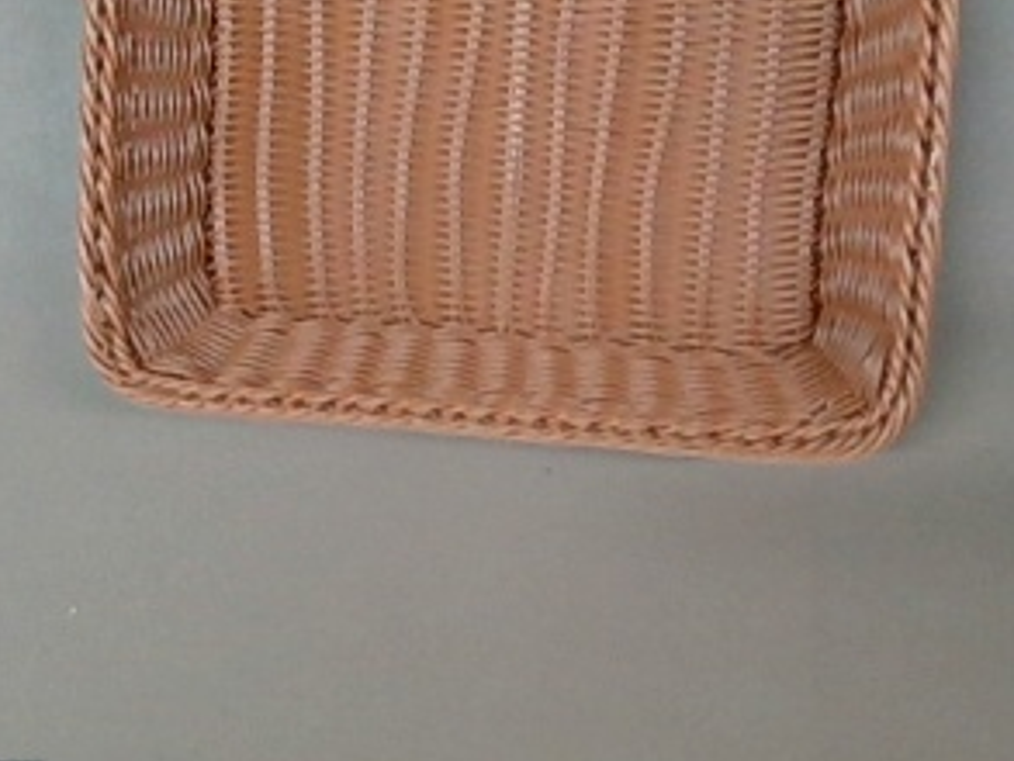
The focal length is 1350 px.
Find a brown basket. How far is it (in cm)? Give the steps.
Location: (500, 122)
Opposite edges: (85, 103), (942, 152)
Span in pixels = √((942 - 85)² + (152 - 103)²) = 858 px
True span ≈ 34.3 cm
Distance from the camera = focal length · true span / span in pixels = 1350 · 34.3 / 858 = 54.0 cm
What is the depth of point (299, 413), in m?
0.555
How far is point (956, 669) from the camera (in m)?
0.602
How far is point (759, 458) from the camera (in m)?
0.543
